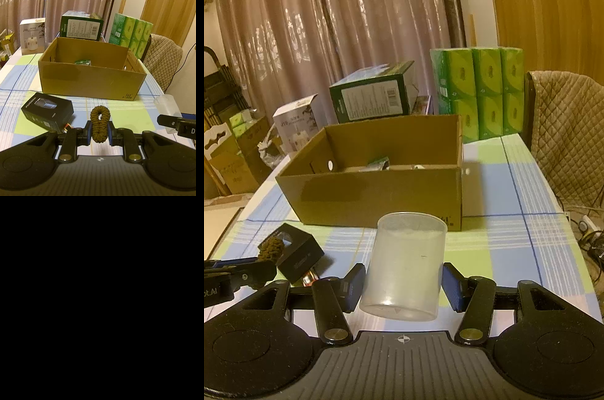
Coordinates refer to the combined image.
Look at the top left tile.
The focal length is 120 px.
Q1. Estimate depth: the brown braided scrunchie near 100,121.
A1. 0.146 m.

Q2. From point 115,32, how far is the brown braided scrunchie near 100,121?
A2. 0.551 m.

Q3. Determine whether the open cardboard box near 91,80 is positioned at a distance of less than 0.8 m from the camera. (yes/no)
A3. Yes.

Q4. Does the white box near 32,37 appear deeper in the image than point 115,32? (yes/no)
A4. No.

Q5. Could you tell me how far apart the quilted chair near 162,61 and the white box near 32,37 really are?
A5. 0.907 m.

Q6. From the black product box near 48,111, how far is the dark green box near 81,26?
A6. 0.418 m.

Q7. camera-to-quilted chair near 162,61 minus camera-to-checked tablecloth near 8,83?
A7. 0.444 m.

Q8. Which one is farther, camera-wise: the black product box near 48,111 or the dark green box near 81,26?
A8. The dark green box.

